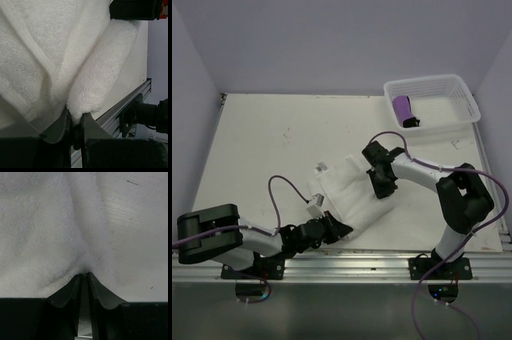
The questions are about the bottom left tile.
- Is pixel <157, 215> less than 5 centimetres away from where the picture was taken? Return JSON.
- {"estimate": false}
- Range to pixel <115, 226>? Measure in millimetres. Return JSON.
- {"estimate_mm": 128}
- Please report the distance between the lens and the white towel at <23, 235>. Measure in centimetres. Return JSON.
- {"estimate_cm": 12.6}
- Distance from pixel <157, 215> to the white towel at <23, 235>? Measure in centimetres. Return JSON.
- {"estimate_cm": 12.2}
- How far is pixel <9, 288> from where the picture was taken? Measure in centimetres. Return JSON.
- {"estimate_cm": 16.7}
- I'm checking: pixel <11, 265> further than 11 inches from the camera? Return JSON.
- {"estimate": false}
